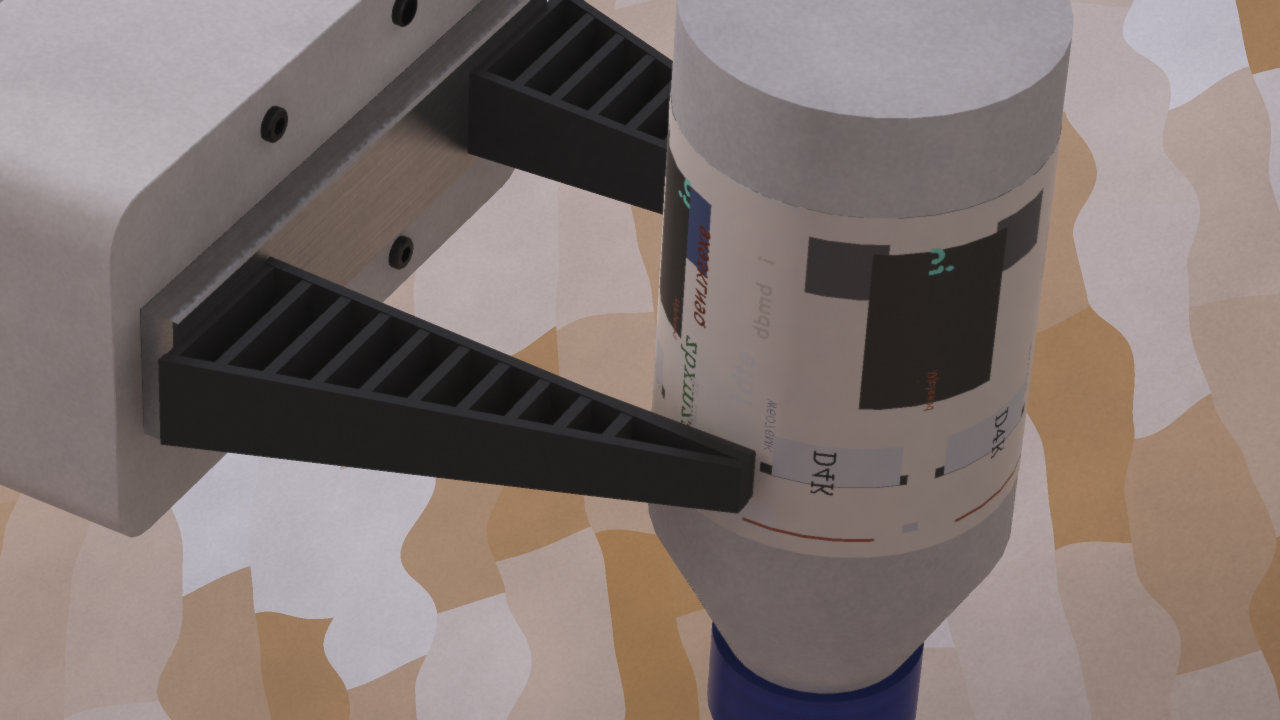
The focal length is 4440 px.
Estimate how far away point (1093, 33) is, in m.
0.896
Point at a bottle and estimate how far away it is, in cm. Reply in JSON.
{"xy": [852, 324], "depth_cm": 56.1}
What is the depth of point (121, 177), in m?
0.578
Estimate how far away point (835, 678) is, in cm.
61.0
